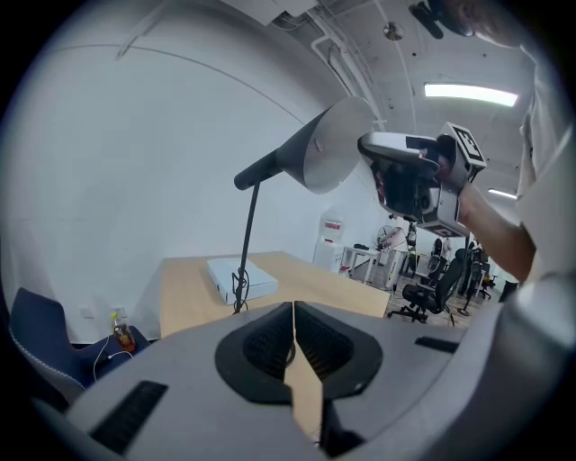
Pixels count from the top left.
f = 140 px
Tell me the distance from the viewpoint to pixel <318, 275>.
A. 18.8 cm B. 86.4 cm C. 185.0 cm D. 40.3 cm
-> B. 86.4 cm
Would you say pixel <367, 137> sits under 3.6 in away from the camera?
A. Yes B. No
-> B. No
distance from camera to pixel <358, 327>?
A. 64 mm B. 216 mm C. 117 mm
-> A. 64 mm
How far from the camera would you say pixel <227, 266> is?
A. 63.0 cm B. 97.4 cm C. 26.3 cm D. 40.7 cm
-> A. 63.0 cm
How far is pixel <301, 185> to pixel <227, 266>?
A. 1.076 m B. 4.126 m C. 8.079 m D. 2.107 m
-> A. 1.076 m
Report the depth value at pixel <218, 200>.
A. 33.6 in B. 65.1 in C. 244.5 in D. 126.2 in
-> A. 33.6 in
